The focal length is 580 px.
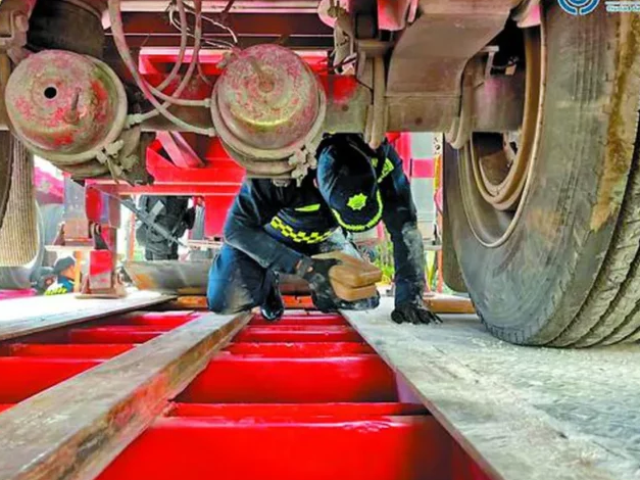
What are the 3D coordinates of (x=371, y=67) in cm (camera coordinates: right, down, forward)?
(13, -44, 147)

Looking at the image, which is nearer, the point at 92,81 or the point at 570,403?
the point at 570,403

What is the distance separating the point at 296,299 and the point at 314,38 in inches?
72.5

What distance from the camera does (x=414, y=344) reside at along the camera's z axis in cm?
143

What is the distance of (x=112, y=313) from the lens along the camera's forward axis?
253 cm

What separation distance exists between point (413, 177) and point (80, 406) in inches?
111

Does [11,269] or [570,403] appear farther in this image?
[11,269]

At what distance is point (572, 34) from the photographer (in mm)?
1152

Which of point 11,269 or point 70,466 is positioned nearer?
point 70,466

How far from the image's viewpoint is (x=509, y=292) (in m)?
1.46

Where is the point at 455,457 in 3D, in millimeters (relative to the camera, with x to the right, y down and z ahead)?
(186, 298, 797)

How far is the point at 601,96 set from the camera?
1.10 metres

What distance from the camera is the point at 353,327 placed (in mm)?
2011

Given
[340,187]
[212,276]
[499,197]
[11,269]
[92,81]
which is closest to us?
[92,81]

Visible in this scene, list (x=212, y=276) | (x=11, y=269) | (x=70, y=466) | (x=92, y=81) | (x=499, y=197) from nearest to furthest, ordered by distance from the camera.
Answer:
(x=70, y=466) → (x=92, y=81) → (x=499, y=197) → (x=212, y=276) → (x=11, y=269)

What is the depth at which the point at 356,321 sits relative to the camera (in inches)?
82.6

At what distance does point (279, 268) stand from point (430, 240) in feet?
4.43

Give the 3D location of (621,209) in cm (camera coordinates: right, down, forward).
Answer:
(58, -6, 113)

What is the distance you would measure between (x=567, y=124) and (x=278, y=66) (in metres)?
0.63

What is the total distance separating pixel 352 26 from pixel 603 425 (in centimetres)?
107

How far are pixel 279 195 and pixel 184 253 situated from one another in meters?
5.53

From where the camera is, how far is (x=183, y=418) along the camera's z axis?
87 cm

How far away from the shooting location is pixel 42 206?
19.4 feet
